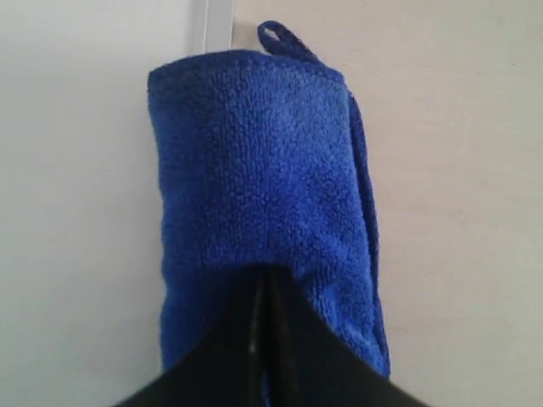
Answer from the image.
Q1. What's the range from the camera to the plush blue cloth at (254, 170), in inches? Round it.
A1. 4

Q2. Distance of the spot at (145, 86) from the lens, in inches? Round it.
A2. 6

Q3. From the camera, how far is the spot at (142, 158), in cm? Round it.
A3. 15

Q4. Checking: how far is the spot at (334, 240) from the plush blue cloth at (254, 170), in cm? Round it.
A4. 3

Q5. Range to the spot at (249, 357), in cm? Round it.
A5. 8

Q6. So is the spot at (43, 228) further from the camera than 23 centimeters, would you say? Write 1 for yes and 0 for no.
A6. 0

